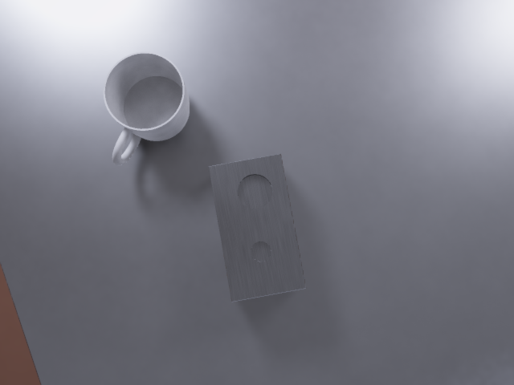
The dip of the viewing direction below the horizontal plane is 83 deg.
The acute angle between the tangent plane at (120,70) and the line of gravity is 1 deg.
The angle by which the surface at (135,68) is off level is 87 deg.
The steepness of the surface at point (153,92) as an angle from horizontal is 0 deg.
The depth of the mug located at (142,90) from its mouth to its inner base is 7 centimeters.
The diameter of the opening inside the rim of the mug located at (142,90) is 9 centimeters.
